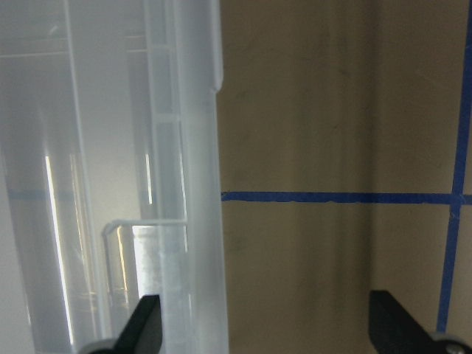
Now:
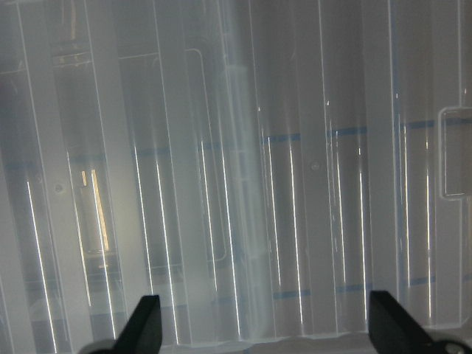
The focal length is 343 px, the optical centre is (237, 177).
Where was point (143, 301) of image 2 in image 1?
on the gripper
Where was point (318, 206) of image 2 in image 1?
out of view
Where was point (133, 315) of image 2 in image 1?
on the gripper
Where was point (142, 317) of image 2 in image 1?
on the gripper
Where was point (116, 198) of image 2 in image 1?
out of view
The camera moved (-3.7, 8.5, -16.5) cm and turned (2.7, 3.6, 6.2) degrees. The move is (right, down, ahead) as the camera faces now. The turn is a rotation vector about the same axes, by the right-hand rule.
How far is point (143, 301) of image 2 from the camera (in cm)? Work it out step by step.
In image 1: it moves with the camera, so can't triangulate
Estimated depth ~ 13.8 cm
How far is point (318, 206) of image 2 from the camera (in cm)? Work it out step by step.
In image 1: out of view, so can't triangulate
Estimated depth ~ 35.1 cm
